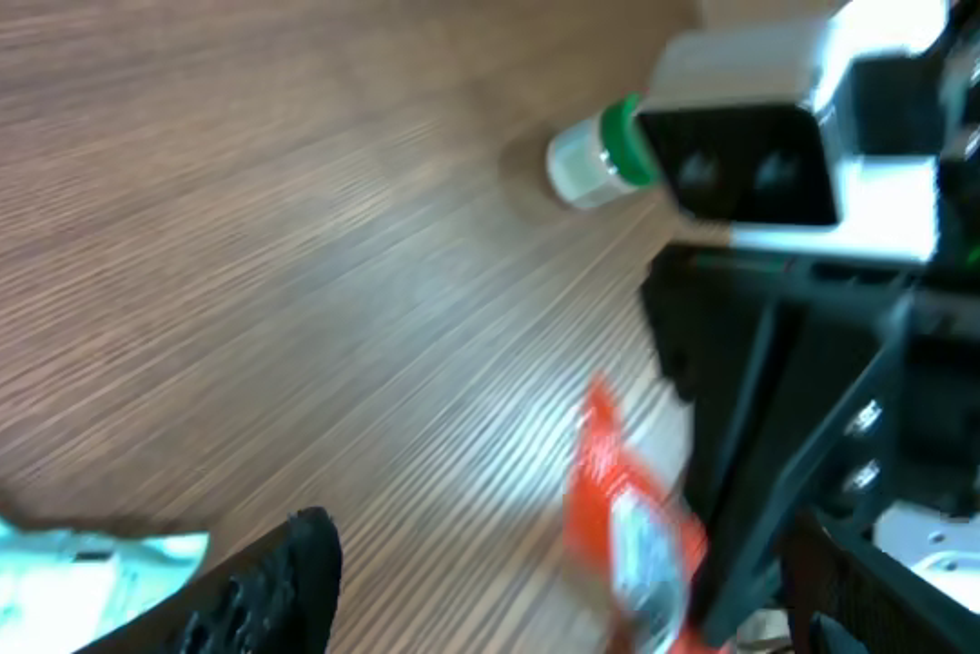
[request] Cutting a taut straight cable from the camera to each object, which object, the blurred sachet at 630,524 or the green-capped bottle at 594,153, gets the longer cable?
[reply] The green-capped bottle.
[request] If you swept your eyes down from the top edge of the picture, which of the blurred sachet at 630,524 or the green-capped bottle at 594,153 would you come to first?
[reply] The green-capped bottle.
[request] Suppose we store range-from-camera for the green-capped bottle at 594,153 and the blurred sachet at 630,524. Which gets the maximum of the two ranges, the blurred sachet at 630,524 or the green-capped bottle at 594,153?
[reply] The green-capped bottle.
